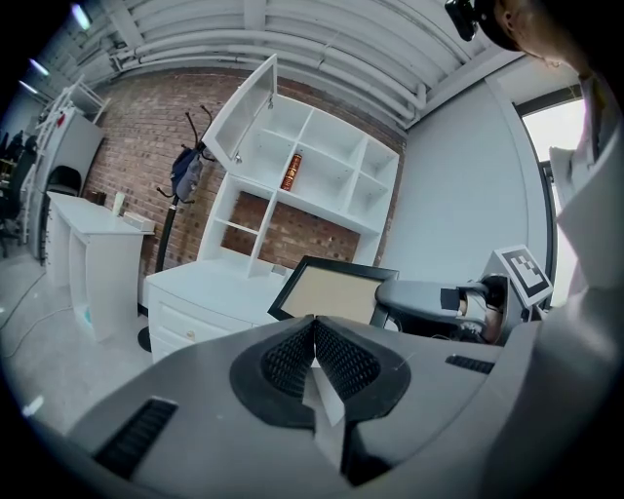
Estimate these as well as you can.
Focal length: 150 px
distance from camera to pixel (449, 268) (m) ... 0.717
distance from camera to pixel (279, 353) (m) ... 0.069
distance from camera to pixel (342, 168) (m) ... 0.898
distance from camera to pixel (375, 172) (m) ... 1.167
